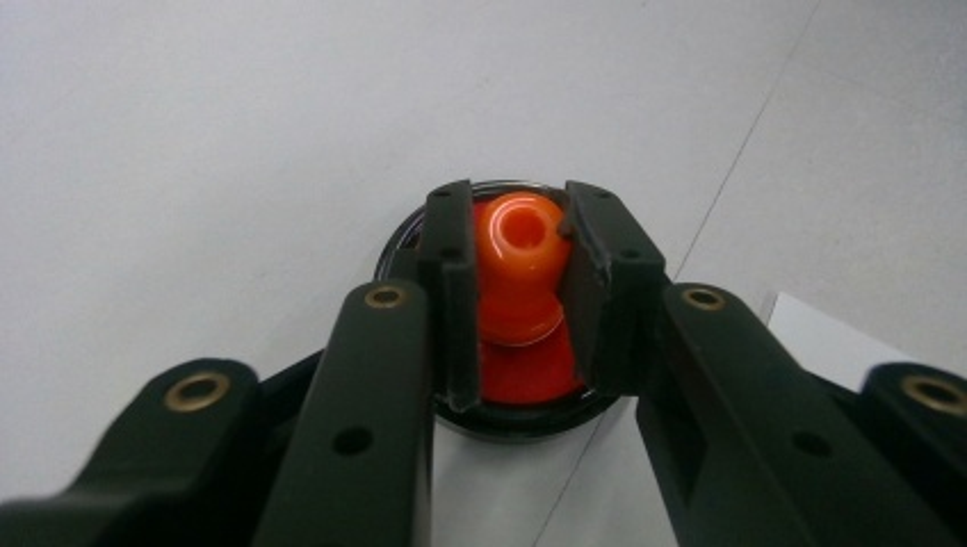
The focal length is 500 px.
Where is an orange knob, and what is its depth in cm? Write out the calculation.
Pixel: (521, 247)
Opposite edges: (520, 192), (527, 342)
Apparent size = sqrt((527 - 520)^2 + (342 - 192)^2) = 150 px
True size ≈ 3.2 cm
Depth = focal length * true size / apparent size = 500 * 3.2 / 150 = 10.7 cm
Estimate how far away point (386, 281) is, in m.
0.078
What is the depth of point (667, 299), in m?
0.073
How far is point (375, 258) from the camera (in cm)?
13.7
